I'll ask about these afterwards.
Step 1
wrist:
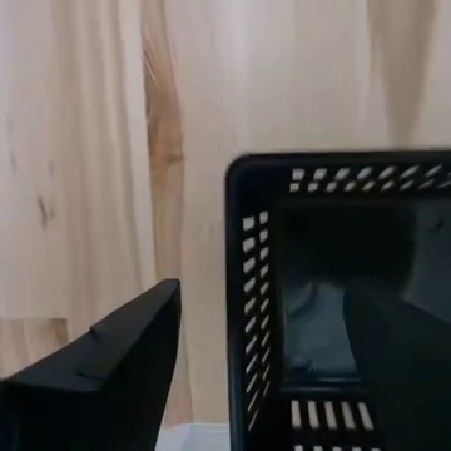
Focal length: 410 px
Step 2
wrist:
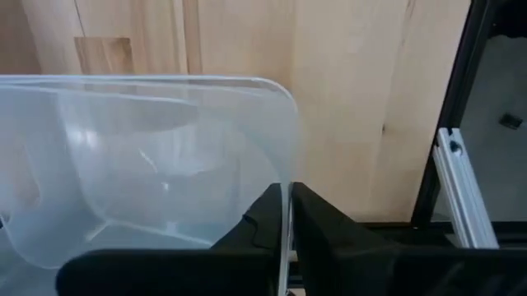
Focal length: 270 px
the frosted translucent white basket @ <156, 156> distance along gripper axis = 123 mm
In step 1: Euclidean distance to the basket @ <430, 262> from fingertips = 92 mm
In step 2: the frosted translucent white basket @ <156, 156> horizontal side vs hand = left
